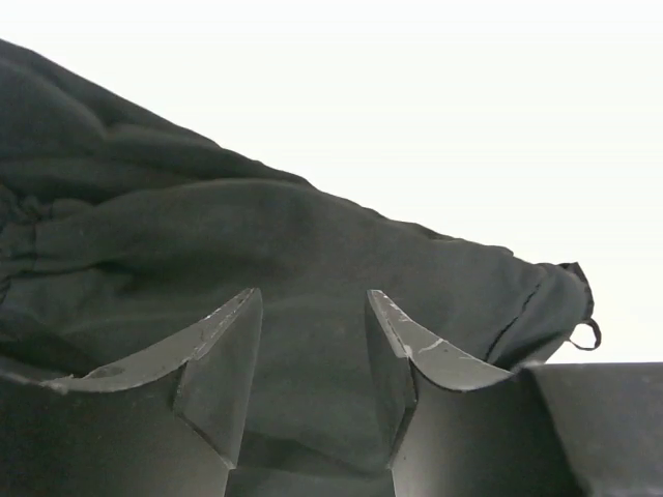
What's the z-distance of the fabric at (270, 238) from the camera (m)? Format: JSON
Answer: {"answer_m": 0.192}
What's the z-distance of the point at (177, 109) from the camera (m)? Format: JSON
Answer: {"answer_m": 0.196}
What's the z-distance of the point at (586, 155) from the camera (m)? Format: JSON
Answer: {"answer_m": 0.355}
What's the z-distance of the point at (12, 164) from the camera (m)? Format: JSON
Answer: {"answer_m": 0.150}
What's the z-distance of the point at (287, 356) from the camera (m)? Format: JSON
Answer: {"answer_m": 0.225}
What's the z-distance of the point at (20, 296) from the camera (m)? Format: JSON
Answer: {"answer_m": 0.156}
